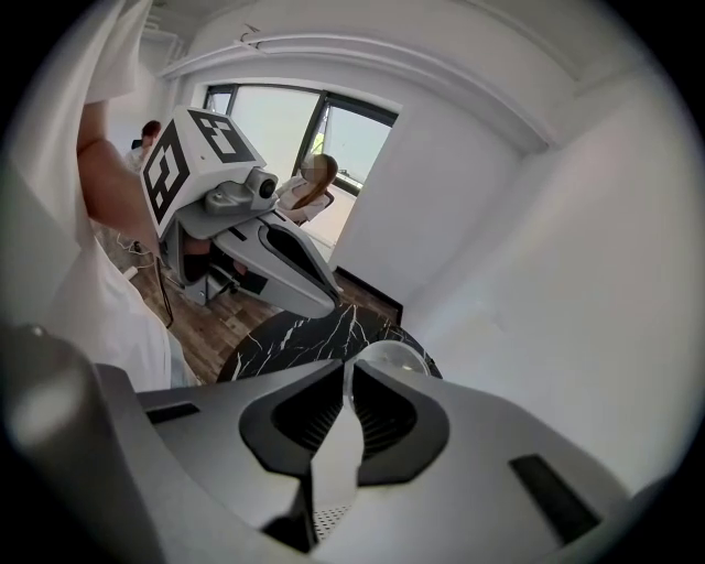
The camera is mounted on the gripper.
With the spot at pixel 432,175 set to zero depth, the spot at pixel 415,318 sits at 30.2cm.
The spot at pixel 294,145 lies at roughly 161.2cm from the camera.
The depth of the spot at pixel 485,226 is 108.3cm.
The direct distance between the spot at pixel 305,322 and the spot at pixel 294,145 works out to 211.8cm.
In the real scene, the spot at pixel 415,318 and the spot at pixel 485,226 are separated by 99.3cm, point to point.
By my estimate, the spot at pixel 212,288 is 11.2cm from the camera.
The spot at pixel 305,322 has a depth from the camera of 56.2cm.
The spot at pixel 397,130 appears at a camera distance of 107.9cm.
